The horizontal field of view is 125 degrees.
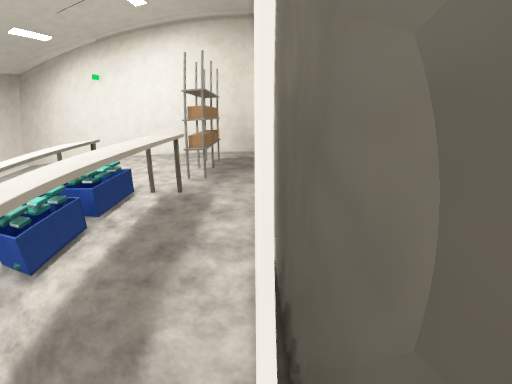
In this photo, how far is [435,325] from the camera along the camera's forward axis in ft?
0.437

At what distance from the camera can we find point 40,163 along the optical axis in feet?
22.191

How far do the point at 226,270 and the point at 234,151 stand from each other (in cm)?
553.1

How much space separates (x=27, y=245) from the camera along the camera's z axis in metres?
1.212

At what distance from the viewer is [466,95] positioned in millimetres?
109

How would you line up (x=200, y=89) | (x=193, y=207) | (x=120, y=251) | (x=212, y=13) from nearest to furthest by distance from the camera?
(x=120, y=251)
(x=193, y=207)
(x=200, y=89)
(x=212, y=13)

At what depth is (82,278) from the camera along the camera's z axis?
52.58 inches

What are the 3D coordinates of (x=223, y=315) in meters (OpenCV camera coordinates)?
(-0.183, 0.697, 1.186)

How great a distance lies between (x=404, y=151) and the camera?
20.1cm

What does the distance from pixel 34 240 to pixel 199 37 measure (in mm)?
6618

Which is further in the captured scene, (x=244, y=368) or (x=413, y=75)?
(x=244, y=368)

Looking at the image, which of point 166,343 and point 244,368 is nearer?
point 244,368

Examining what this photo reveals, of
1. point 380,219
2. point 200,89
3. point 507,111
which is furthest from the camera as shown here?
point 200,89

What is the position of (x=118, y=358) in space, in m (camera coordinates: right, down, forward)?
(-0.681, 0.825, 0.809)

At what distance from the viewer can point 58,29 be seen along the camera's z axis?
370.8cm

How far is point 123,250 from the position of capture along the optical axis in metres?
1.761

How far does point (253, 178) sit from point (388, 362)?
12.429 feet

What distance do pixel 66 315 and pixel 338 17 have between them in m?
1.838

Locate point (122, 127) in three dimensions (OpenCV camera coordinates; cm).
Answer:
(-430.4, -208.0, 650.0)

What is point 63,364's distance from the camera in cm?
65.9

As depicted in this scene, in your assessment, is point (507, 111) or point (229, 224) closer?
point (507, 111)

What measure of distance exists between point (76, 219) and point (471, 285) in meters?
2.712

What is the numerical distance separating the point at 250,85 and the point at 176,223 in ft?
17.056
